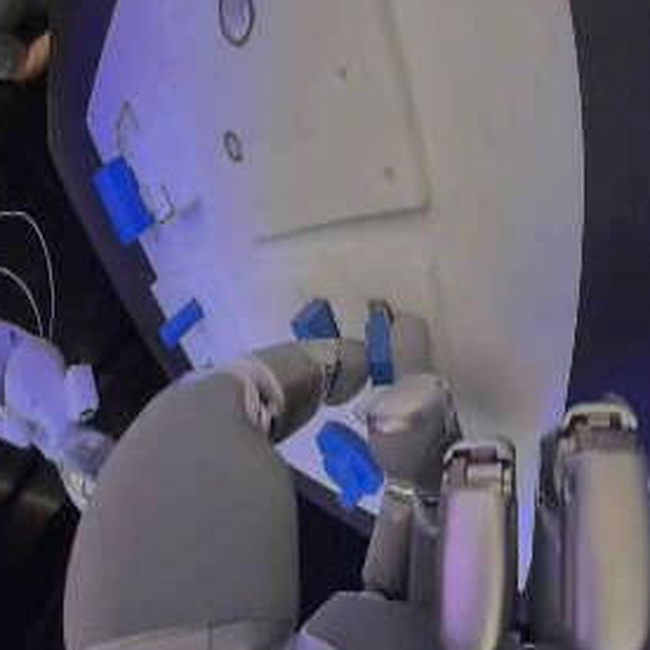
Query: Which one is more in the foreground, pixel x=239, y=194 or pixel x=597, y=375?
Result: Pixel x=597, y=375
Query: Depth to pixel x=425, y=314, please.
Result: 0.126 m
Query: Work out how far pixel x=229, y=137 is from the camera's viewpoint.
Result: 0.150 m
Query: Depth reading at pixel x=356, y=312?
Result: 0.150 m
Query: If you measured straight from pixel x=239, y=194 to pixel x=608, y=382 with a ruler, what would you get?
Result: 0.185 m
